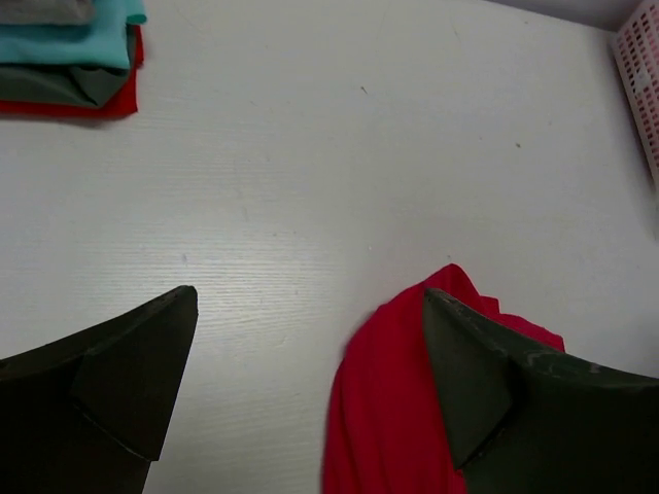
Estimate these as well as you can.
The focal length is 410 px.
I need to know which of point (648, 173) and point (430, 185) is farther from the camera. Point (648, 173), I'd say.
For this image, is the camera closer to point (643, 117) or not, when compared with point (377, 35)? Reply YES or NO. NO
Camera distance of point (218, 172)? 361 mm.
What's the range from the camera to point (95, 353)? Roughly 86 mm from the viewpoint.
Is point (42, 337) less than 700 mm from the camera? Reply YES or NO. YES
Quick check: how far is point (42, 337) from point (95, 353)? roughly 255 mm
